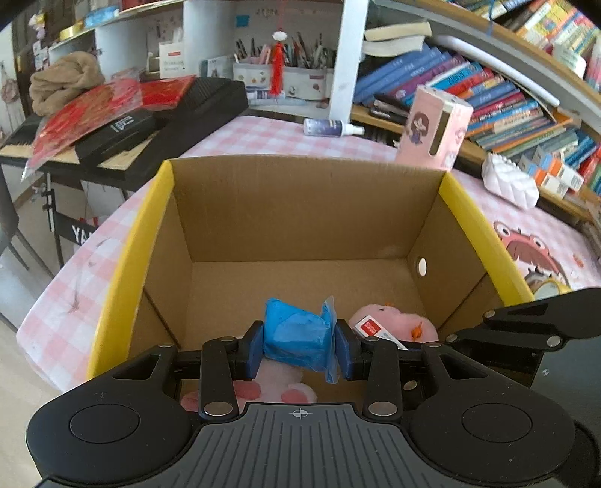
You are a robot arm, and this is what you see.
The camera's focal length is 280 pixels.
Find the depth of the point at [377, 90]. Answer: 20.3 inches.
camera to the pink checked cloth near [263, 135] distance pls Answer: 19.2 inches.
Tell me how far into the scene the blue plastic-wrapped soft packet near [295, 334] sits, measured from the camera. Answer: 5.3 inches.
